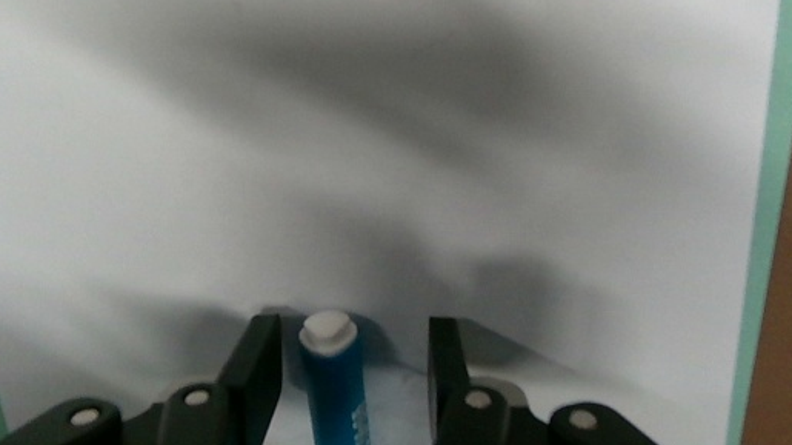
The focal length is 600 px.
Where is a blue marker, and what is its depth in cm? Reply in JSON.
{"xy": [329, 337], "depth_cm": 14.9}
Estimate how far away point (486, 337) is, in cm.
16.1
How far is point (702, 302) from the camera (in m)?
0.156
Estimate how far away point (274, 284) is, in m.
0.160
